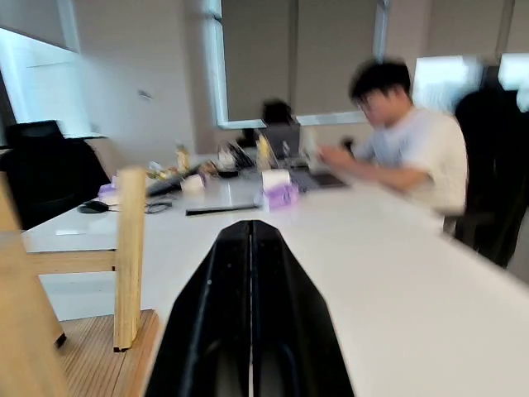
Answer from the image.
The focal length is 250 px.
To fit around the purple tissue box at pixel x=282, y=196, the fingers should spread 2.6 inches.
The length of the purple tissue box at pixel x=282, y=196 is about 4.5 inches.
The purple tissue box at pixel x=282, y=196 appears at a camera distance of 30.6 inches.
